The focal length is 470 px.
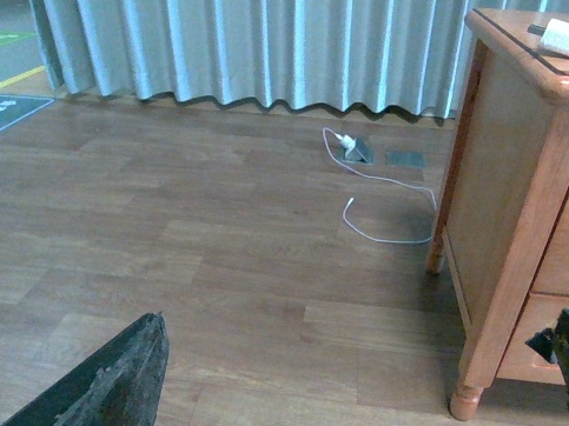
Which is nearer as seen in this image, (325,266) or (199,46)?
(325,266)

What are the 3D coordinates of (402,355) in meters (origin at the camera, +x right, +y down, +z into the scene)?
(0.204, 0.248, 0.794)

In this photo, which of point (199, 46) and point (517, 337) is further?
point (199, 46)

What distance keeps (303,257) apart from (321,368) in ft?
1.035

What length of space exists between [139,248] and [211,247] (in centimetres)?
15.8

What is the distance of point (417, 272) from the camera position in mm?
994

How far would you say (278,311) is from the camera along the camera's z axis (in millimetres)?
893

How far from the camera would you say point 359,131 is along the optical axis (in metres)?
1.674

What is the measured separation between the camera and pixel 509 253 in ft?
1.633

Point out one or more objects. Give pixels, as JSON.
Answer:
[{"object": "thin white cable", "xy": [377, 238]}]

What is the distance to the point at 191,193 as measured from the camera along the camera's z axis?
4.156 ft

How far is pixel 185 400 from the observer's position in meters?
0.713

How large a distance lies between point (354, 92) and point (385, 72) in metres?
0.141

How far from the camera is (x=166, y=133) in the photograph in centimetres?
161.4

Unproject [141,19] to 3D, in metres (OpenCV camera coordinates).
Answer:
(-0.506, -0.689, 1.729)

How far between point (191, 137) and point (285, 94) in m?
0.435

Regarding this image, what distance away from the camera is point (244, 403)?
0.710 meters

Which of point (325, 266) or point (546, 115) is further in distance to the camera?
point (325, 266)
